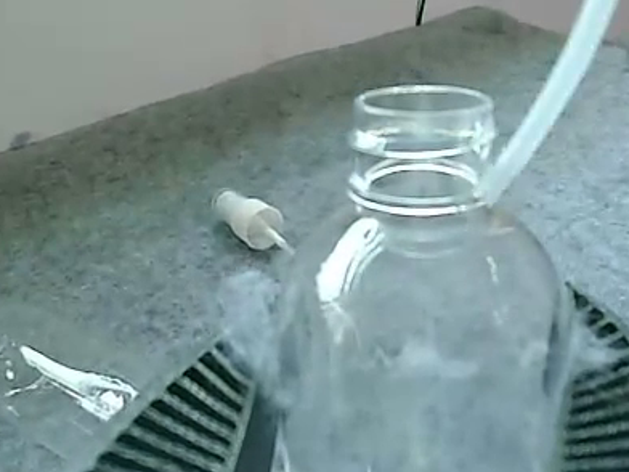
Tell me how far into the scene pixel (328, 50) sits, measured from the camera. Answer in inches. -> 28.5
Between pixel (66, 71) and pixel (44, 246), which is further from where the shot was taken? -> pixel (66, 71)
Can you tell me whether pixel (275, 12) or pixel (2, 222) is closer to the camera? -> pixel (2, 222)
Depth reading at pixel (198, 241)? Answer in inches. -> 17.1
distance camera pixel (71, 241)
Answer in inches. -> 17.1
